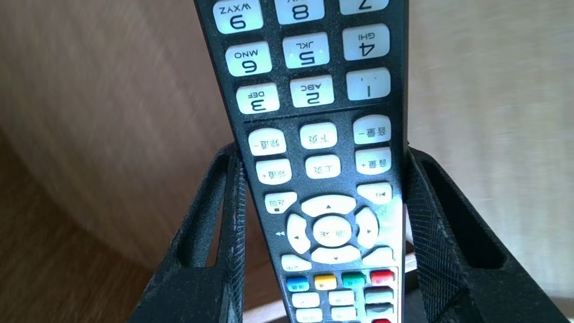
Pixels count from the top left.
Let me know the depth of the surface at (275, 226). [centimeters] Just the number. 11.6
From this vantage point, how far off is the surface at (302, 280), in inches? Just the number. 4.9
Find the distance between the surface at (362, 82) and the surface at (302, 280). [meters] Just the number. 0.069
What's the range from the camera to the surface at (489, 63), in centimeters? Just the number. 15.8
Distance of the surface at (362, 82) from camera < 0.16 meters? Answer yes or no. yes
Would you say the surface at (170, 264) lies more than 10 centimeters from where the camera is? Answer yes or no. no
